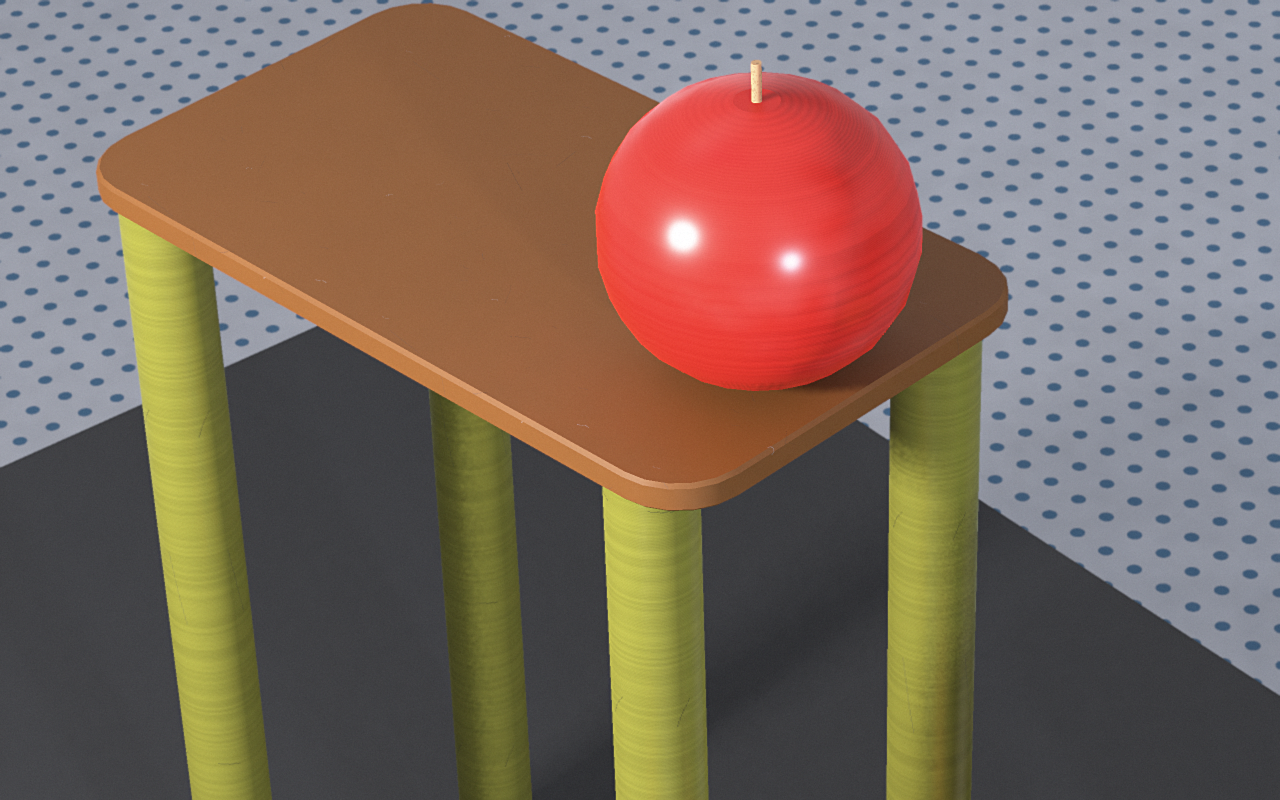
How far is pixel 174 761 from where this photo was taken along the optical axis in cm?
129.0

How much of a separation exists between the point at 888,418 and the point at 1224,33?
0.60 m

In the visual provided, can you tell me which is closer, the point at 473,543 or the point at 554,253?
the point at 554,253

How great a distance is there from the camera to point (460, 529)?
116.2 centimetres

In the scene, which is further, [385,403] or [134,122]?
[134,122]

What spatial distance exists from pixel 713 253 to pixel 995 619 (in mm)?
483

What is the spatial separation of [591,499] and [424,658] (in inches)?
4.21

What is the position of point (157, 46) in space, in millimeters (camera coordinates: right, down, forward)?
(-387, -284, 3087)

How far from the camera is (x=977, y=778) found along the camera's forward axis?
127.0cm

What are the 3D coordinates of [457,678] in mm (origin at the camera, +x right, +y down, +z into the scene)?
(-57, 87, 1199)

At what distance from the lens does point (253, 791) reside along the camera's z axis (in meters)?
1.13

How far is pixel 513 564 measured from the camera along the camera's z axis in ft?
3.86

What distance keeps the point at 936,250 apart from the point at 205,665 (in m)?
0.26

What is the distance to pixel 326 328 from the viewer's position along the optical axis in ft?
3.17

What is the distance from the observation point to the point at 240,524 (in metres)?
1.08

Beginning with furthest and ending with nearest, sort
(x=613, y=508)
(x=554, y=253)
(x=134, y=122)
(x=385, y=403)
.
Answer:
(x=134, y=122) > (x=385, y=403) > (x=554, y=253) > (x=613, y=508)

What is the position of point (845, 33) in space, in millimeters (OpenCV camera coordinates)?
(164, -293, 3071)

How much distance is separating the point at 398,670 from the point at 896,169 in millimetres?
473

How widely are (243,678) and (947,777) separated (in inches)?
8.13

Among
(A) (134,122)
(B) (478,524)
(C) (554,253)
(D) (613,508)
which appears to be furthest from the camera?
(A) (134,122)

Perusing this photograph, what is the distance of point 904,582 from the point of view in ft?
3.33

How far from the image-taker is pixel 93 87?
303.6cm
